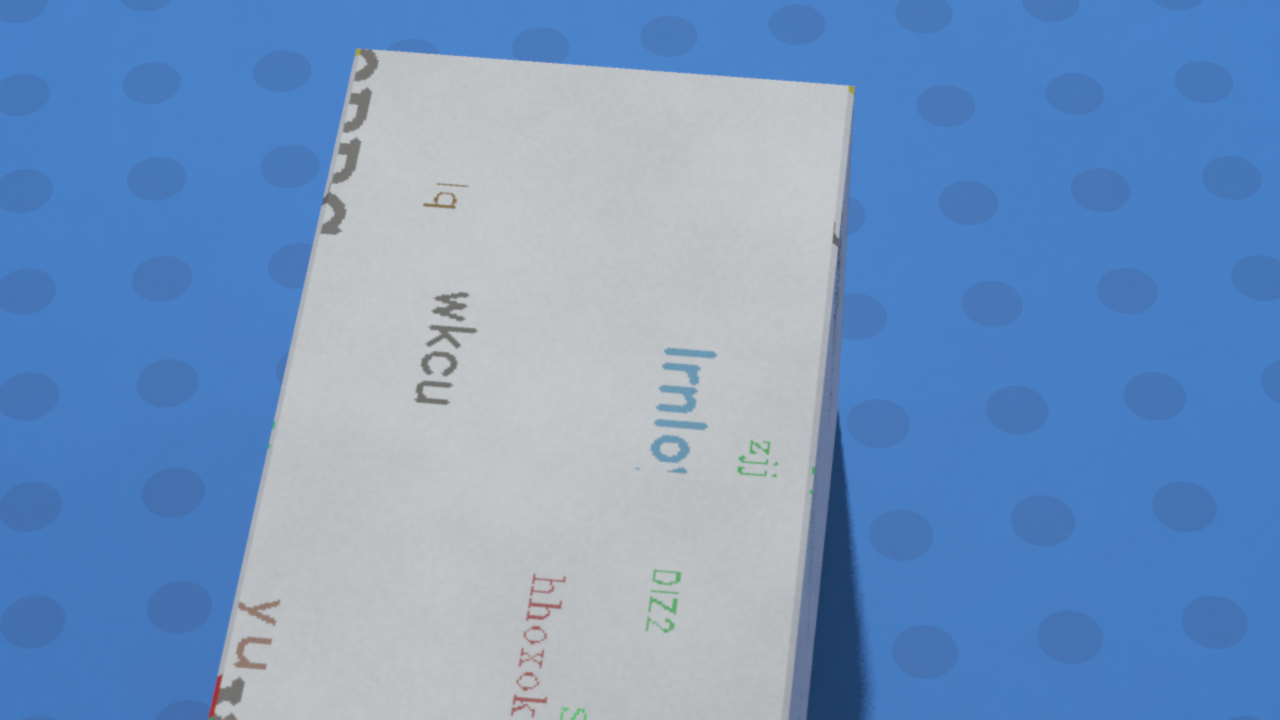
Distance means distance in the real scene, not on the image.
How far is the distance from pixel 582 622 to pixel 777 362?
48mm

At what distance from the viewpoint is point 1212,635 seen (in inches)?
21.58

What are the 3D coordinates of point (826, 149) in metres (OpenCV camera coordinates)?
(0.025, -0.028, 0.513)

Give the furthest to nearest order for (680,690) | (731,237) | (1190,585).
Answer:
(1190,585) > (731,237) > (680,690)

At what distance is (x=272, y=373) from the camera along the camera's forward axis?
1.904ft

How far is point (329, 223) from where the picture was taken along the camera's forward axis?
506 millimetres

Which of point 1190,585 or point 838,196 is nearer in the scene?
point 838,196

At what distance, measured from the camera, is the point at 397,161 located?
1.682ft

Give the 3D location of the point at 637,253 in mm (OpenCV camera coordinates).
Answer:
(0, -14, 502)

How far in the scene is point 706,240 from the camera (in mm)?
503

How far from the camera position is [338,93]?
2.026 feet

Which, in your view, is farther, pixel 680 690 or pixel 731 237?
pixel 731 237

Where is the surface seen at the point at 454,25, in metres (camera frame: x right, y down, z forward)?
(-0.030, -0.055, 0.627)

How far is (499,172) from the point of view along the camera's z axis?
0.511 meters

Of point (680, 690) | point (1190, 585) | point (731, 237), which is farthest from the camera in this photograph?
point (1190, 585)

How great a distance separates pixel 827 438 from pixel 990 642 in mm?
42

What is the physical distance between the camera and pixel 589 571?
0.469m

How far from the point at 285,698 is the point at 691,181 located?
9.6cm

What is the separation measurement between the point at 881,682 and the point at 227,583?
0.314 feet

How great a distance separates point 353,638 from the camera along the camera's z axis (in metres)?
0.463

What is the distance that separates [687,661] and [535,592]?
0.069 feet

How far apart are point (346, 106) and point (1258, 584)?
14.9 cm

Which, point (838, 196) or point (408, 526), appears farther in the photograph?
point (838, 196)
